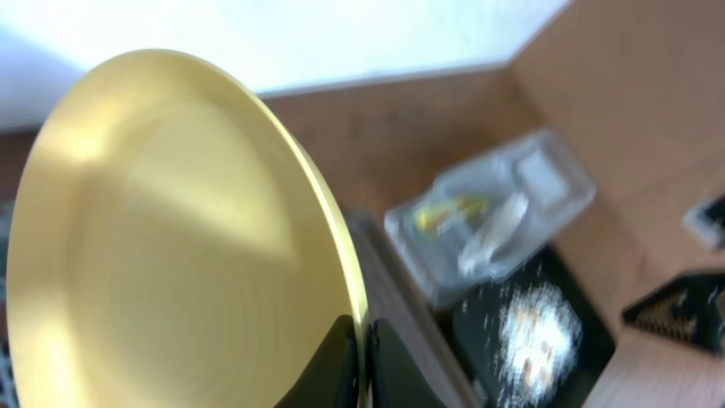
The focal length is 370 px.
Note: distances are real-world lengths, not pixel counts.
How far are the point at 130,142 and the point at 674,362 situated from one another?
35.09 inches

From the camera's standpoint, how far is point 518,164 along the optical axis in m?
0.639

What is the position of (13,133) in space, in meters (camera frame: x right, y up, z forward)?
(-0.323, 0.065, 0.334)

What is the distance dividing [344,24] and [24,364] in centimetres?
44.5

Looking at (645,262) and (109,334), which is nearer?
(109,334)

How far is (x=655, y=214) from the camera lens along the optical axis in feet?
2.506

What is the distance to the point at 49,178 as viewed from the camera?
0.144 meters

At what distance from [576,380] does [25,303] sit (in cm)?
57.5

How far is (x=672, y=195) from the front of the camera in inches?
28.77

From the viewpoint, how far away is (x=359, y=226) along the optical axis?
46.1cm

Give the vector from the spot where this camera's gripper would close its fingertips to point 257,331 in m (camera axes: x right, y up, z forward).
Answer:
(-0.030, -0.003, 0.010)

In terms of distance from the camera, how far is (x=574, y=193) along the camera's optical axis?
0.583 metres

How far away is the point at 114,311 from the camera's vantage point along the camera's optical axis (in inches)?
5.41

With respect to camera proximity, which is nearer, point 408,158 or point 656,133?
point 408,158

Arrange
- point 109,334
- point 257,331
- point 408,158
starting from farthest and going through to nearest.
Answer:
point 408,158 > point 109,334 > point 257,331

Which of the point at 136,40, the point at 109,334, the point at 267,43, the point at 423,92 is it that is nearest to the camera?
the point at 109,334

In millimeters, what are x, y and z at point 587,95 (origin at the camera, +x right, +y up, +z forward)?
(473, 232, 779)

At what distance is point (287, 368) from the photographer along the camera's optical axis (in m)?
0.102

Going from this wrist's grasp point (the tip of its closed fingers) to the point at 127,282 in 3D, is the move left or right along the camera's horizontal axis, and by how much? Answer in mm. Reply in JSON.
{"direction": "left", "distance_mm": 88}

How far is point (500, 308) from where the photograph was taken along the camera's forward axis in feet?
1.702

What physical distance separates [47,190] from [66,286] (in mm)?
38

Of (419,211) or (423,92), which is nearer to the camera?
(419,211)

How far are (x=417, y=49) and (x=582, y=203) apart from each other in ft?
1.176

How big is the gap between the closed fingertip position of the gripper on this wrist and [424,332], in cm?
37.2

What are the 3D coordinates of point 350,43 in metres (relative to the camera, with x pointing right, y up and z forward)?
(-0.021, 0.220, 0.503)

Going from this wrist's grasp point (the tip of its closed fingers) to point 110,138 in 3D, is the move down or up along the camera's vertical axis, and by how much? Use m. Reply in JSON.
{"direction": "up", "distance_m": 0.058}

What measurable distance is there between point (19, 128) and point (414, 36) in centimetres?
49.8
